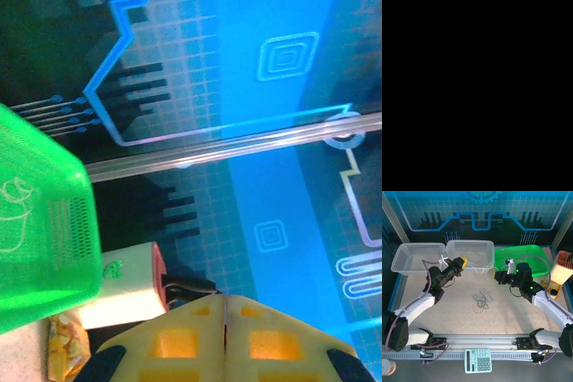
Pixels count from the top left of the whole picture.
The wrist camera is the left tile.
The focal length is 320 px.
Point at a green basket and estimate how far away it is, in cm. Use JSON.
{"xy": [36, 279], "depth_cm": 55.8}
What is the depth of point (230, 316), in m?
0.08
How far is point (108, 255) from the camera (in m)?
0.66
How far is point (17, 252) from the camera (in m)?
0.52
